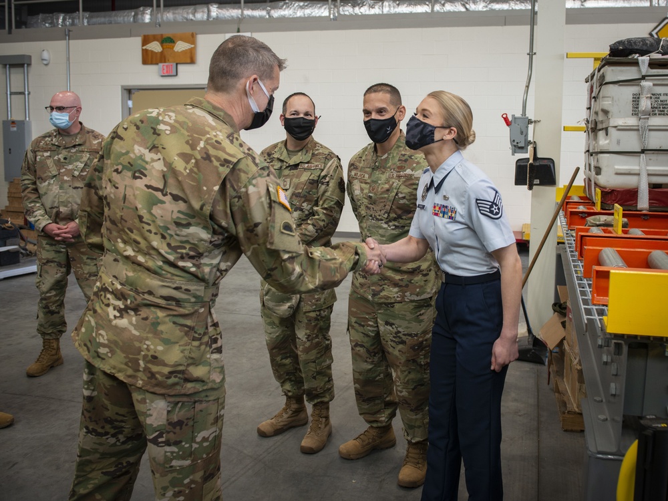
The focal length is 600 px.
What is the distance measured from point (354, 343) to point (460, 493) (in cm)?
78

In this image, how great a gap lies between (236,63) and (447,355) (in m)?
1.18

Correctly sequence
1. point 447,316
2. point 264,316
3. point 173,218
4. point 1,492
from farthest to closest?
point 264,316 → point 1,492 → point 447,316 → point 173,218

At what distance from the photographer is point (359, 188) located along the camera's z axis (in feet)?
9.24

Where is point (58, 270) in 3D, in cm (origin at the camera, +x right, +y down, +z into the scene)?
(-179, 13, 392)

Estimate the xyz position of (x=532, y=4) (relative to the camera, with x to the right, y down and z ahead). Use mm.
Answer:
(1353, -1676, 4113)

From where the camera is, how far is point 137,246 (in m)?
1.65

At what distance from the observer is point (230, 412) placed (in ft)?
11.0

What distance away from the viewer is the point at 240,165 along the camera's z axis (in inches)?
64.0

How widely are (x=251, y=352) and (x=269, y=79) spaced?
286cm

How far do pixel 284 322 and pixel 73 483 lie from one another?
4.53 feet

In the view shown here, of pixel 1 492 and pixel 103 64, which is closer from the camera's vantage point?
pixel 1 492

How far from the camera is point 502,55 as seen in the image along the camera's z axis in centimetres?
781

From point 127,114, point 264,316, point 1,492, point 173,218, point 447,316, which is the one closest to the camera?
point 173,218

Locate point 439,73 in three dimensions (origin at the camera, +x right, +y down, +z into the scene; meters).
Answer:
(1.42, -2.37, 8.09)

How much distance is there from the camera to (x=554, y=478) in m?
2.67

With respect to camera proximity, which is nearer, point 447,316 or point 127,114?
point 447,316

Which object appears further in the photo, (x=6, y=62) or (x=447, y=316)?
(x=6, y=62)

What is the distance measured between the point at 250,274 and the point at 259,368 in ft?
10.9

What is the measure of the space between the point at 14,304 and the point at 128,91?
4.87 meters

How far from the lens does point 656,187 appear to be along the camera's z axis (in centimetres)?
266

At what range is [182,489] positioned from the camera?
1658 millimetres

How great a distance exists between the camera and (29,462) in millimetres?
2789
